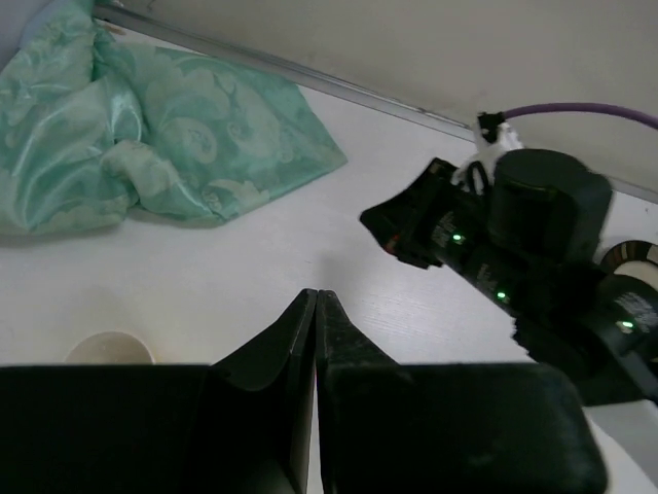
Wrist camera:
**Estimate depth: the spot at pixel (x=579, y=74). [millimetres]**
561 millimetres.

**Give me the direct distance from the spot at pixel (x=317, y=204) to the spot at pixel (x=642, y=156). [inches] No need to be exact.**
23 inches or so.

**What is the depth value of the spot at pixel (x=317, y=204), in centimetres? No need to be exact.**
The depth is 55 centimetres.

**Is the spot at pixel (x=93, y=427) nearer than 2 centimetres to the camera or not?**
No.

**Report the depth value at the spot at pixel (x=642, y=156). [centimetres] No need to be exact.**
69 centimetres.

